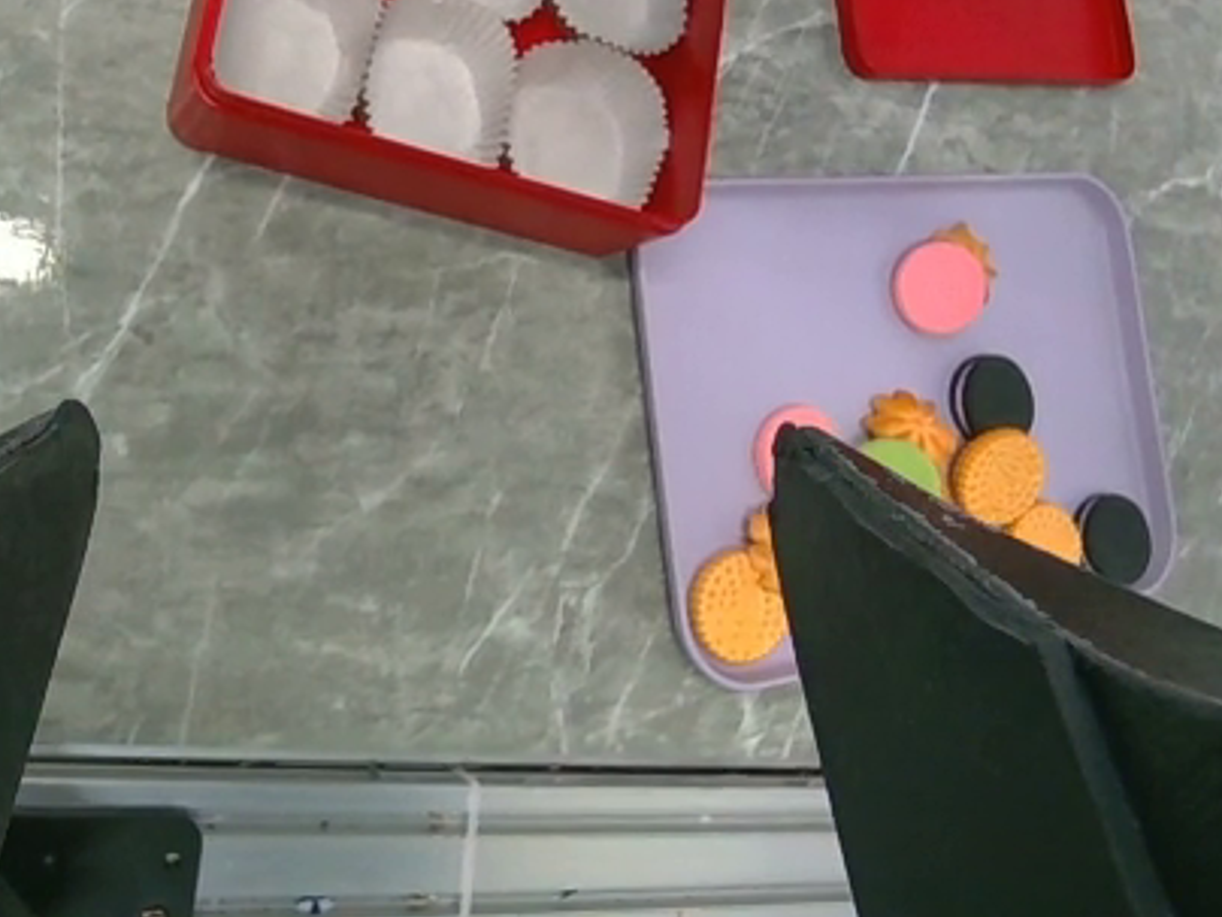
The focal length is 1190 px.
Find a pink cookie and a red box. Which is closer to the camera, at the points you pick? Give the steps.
Pink cookie: pixel (942, 289), depth ≈ 57.1 cm
Red box: pixel (222, 122), depth ≈ 41.2 cm
Compare the depths: 41.2 < 57.1
Closer to the camera: red box
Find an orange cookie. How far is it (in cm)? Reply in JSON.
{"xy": [1002, 464], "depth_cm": 56.2}
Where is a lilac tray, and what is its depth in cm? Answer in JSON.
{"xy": [766, 313], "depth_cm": 54.0}
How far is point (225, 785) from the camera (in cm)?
42.4
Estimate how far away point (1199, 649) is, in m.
0.08
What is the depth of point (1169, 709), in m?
0.07
